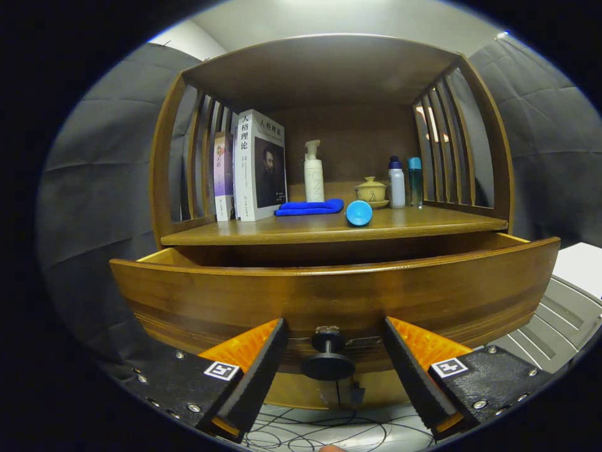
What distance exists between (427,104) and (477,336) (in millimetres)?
574

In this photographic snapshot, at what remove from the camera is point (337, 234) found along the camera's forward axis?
0.238 metres

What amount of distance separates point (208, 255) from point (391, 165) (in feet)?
1.497

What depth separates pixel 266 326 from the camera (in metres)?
0.128

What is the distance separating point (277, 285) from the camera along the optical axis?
0.447 feet

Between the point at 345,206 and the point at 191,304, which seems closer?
the point at 191,304

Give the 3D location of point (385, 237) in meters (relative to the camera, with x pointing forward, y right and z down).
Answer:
(0.225, 0.099, 0.015)

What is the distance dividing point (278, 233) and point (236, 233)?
0.235 feet

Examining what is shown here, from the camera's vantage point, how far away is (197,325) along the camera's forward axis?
0.159m

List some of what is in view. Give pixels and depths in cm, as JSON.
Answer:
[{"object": "yellow lidded cup", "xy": [371, 190], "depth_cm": 44.1}, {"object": "white pump bottle", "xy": [313, 172], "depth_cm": 48.3}, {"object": "small blue cup", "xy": [359, 213], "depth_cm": 24.1}, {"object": "folded blue cloth", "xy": [309, 208], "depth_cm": 44.7}, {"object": "wooden drawer", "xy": [332, 292], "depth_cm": 13.1}, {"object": "black round knob", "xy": [328, 361], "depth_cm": 10.0}]

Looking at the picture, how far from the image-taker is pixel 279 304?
139 mm

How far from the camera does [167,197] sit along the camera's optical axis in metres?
0.301

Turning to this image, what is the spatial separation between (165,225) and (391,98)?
0.659 meters

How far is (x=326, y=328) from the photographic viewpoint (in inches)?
5.34

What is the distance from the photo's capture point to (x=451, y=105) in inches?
10.85

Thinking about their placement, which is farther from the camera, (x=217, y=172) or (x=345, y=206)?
(x=345, y=206)

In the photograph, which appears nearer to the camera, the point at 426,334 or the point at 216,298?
the point at 426,334

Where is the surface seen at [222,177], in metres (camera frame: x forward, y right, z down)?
(0.448, -0.186, -0.128)
